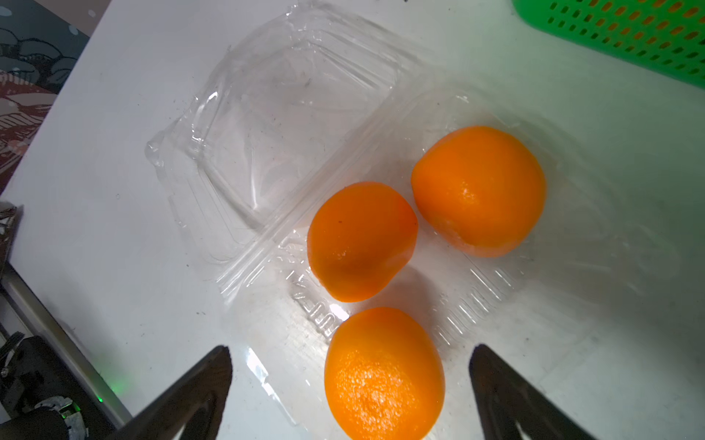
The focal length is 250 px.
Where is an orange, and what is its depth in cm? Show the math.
Pixel: (385, 382)
Endpoints: (324, 373), (443, 373)
Span in pixels = 443 − 324 = 119 px
Real span ≈ 7.1 cm
Distance from the camera = focal length × real span ÷ span in pixels = 250 × 7.1 ÷ 119 = 14.9 cm
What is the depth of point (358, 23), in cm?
22.5
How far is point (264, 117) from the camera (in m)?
0.236
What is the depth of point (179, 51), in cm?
26.6
